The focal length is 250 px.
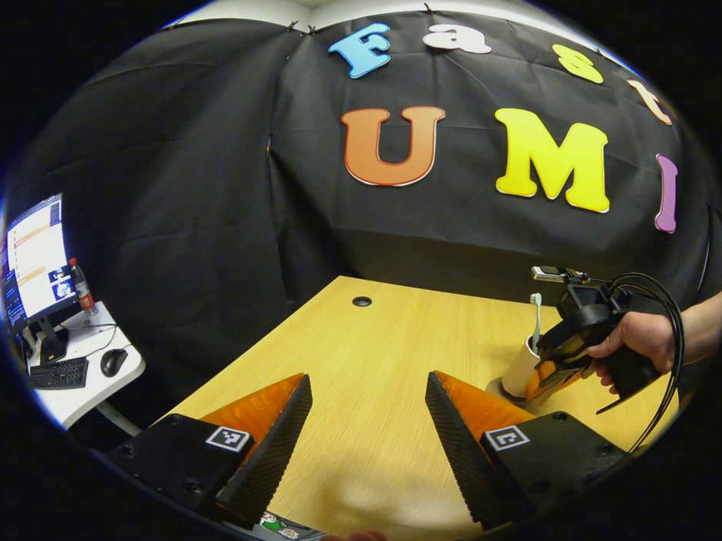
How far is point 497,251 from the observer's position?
0.598m

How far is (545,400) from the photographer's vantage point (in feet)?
0.845

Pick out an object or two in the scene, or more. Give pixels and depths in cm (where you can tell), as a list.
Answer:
- coaster [499, 389]: 32.9 cm
- pale wood-grain counter [376, 357]: 43.4 cm
- monitor [36, 257]

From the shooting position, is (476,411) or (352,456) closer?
(476,411)

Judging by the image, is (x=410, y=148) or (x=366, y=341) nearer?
(x=366, y=341)

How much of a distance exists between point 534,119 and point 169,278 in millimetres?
1136

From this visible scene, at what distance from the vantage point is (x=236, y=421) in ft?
0.264

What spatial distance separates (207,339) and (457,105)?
1.113 m

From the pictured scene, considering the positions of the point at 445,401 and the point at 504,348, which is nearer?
the point at 445,401

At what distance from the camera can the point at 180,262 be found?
57.8cm

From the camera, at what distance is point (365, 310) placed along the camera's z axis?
0.591 meters

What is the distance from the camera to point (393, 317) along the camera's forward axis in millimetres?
565

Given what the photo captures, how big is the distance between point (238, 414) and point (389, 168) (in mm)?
704

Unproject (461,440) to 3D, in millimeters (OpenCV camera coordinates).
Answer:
(40, 78, 71)

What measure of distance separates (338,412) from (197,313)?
0.591 meters

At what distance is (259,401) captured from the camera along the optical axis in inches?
4.07

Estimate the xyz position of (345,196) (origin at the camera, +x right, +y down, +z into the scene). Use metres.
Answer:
(-0.047, -0.253, 0.715)

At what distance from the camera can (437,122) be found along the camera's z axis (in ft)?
1.783
